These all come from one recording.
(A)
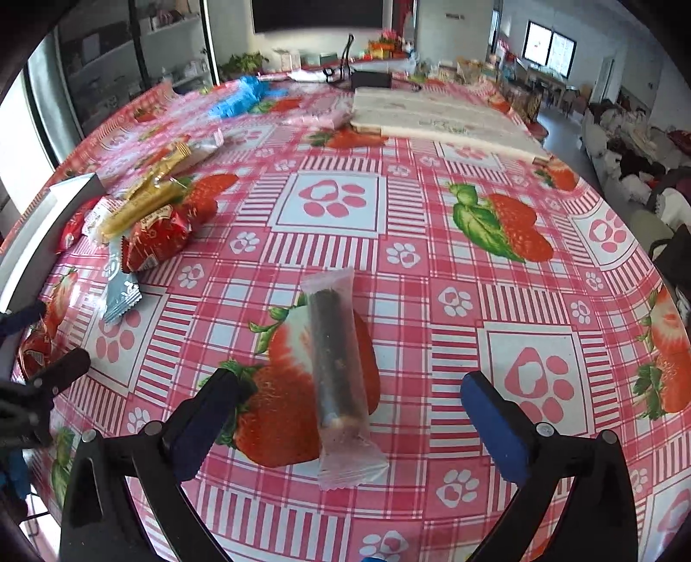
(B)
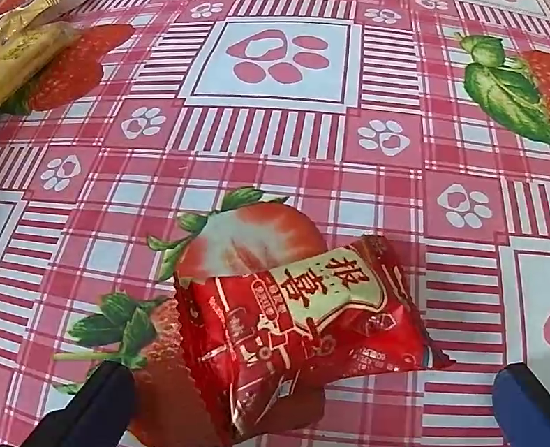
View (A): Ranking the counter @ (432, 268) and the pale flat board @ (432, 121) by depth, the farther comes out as the pale flat board.
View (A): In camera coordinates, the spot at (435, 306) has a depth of one hundred thirty-three millimetres.
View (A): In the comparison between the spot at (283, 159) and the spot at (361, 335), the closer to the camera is the spot at (361, 335).
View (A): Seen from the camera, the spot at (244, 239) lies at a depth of one hundred fifty-eight millimetres.
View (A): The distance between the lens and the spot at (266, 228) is one hundred sixty-three millimetres.
